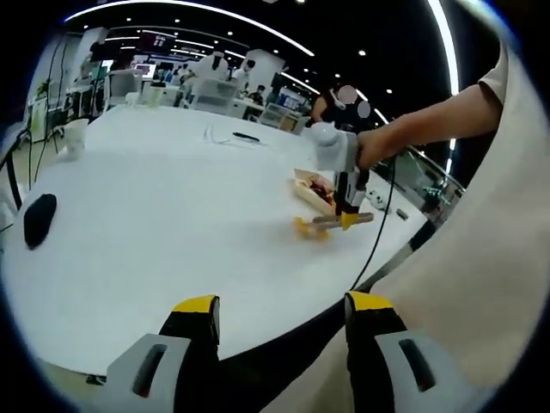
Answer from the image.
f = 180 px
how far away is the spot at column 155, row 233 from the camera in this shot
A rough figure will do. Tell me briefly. 0.21 meters.
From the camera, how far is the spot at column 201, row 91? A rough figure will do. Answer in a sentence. It's 1.46 meters away.
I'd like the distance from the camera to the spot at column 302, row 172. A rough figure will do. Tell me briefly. 0.56 meters.
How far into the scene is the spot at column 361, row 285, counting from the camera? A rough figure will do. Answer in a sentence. The spot at column 361, row 285 sits about 0.29 meters away.
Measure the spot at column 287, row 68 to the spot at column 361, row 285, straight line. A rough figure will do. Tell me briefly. About 6.18 meters, straight-line.
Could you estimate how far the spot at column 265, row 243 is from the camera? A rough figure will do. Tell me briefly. 0.29 meters from the camera.
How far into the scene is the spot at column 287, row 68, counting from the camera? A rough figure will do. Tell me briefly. Maybe 4.43 meters.
